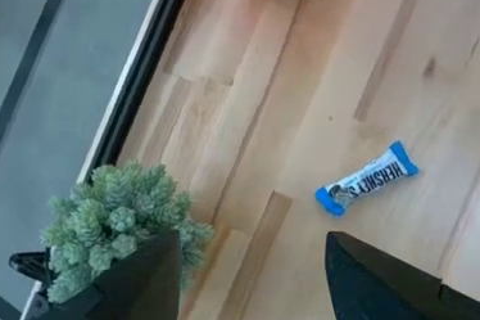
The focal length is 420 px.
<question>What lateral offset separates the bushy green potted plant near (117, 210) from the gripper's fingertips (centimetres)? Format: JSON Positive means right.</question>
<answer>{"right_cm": -9.0}</answer>
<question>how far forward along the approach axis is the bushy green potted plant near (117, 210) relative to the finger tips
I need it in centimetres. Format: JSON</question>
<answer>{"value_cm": 20.8}</answer>
